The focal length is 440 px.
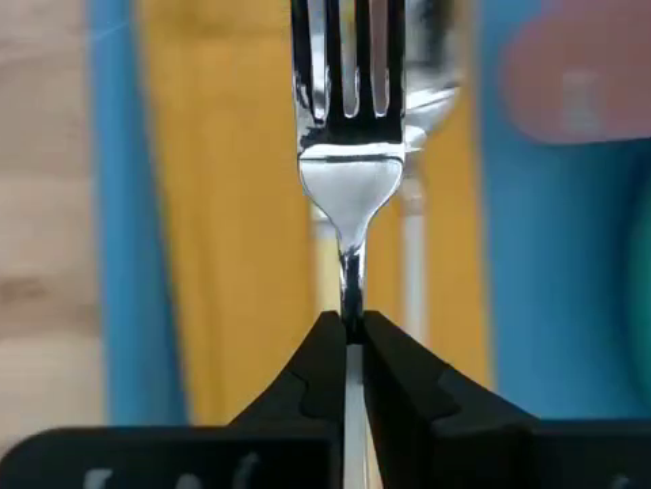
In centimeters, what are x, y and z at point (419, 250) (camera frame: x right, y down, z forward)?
(3.7, 0.2, 17.4)

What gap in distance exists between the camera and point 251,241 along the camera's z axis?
159 mm

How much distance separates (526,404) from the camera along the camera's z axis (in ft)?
0.650

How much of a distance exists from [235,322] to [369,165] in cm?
8.8

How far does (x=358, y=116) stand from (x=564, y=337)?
16.0 centimetres

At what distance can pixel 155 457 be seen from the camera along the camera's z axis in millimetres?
35

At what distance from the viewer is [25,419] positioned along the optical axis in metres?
0.155

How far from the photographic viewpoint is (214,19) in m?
0.153

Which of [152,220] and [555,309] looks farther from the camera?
[555,309]

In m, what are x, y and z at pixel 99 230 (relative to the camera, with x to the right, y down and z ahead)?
(-0.083, -0.005, 0.156)

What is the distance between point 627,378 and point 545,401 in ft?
0.142

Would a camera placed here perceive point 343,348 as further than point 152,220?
No

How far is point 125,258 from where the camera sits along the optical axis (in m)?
0.158

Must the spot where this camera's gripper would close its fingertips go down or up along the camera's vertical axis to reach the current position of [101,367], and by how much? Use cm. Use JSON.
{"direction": "down", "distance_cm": 2.6}

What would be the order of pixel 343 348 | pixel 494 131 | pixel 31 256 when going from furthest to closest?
pixel 494 131 → pixel 31 256 → pixel 343 348

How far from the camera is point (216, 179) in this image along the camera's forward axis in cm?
15.7

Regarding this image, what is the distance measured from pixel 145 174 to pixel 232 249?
0.042 meters

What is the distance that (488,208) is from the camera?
19.0 centimetres

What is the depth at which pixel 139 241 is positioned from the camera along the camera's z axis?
15.8 cm

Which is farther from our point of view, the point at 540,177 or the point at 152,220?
the point at 540,177

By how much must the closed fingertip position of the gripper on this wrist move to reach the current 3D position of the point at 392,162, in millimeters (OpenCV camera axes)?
(10, -39, -10)

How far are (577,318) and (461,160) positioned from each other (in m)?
0.092

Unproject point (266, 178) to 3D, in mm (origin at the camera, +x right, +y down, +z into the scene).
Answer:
(-22, -24, 159)

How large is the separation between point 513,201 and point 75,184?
0.176m

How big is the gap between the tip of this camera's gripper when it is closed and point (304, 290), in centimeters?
5.5

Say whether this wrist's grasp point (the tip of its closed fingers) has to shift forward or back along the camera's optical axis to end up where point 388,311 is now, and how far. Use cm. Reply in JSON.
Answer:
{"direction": "forward", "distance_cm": 6.2}

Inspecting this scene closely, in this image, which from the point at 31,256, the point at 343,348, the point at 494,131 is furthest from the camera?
the point at 494,131
